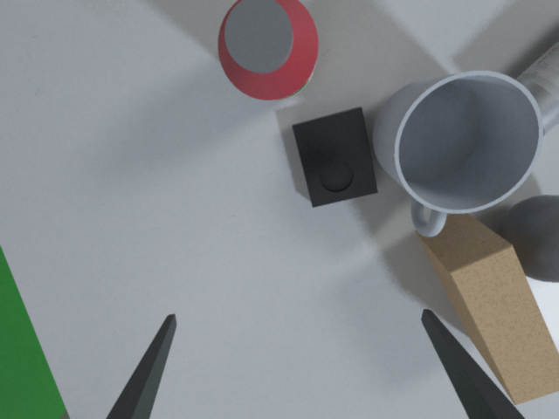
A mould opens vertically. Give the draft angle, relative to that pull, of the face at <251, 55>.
Approx. 90 deg.
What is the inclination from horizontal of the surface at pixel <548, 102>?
Approx. 9 deg.
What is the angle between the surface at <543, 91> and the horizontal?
Approx. 30 deg.
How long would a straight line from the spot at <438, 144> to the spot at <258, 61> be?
Approx. 7.2 inches.
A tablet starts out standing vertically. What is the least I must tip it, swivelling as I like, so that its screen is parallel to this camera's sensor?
Approx. 71 deg.
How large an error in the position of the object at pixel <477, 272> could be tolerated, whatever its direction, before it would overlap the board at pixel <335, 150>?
Approx. 2.1 inches.
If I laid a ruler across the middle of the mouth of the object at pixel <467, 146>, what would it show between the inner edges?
Approx. 3.2 inches.
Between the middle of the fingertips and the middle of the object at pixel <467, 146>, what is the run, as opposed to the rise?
Approx. 4.3 inches.
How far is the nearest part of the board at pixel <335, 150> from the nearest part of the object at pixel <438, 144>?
Approx. 0.2 inches.
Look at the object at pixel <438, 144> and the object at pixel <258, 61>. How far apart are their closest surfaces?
Approx. 2.4 inches.
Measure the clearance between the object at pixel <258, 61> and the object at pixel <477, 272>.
Approx. 6.1 inches.
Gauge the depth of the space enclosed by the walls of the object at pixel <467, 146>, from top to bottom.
Approx. 2.8 inches.
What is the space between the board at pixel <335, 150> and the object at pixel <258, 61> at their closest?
Approx. 0.8 inches.
